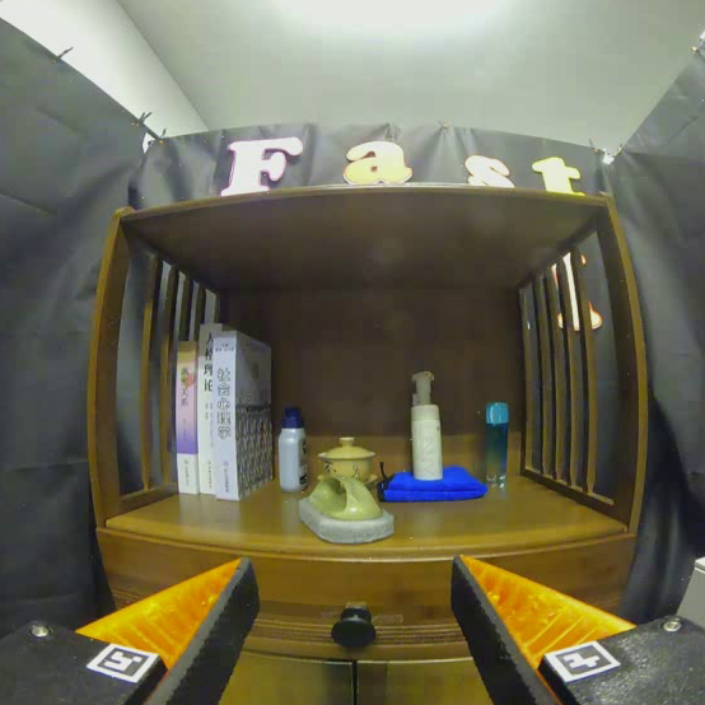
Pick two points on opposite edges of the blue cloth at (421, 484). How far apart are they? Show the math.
Actual size ≈ 12.6 cm
Edges: (385, 487), (480, 481)
Apparent size = √((480 − 385)² + (487 − 481)²) = 95 px
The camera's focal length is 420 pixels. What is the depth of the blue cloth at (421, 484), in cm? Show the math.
Depth = focal length × actual size ÷ apparent size = 420 × 12.6 ÷ 95 = 55.7 cm
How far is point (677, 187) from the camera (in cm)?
85.3
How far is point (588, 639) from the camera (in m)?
0.074
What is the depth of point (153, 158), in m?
1.125
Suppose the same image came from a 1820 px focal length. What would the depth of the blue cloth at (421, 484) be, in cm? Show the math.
Depth = focal length × actual size ÷ apparent size = 1820 × 12.6 ÷ 95 = 241.4 cm
